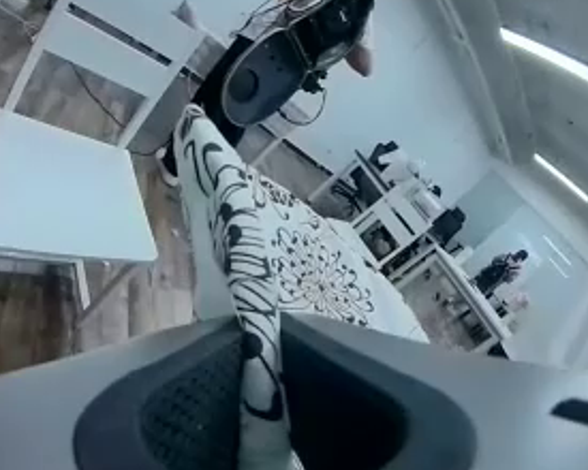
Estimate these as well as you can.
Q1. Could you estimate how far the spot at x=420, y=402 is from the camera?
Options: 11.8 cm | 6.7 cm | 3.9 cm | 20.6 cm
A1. 6.7 cm

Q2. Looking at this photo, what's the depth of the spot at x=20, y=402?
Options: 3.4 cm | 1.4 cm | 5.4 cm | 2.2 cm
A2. 5.4 cm

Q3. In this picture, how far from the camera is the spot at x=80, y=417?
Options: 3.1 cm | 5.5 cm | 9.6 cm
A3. 5.5 cm

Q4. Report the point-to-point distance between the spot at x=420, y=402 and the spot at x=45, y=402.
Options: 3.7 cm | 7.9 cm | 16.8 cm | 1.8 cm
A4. 7.9 cm

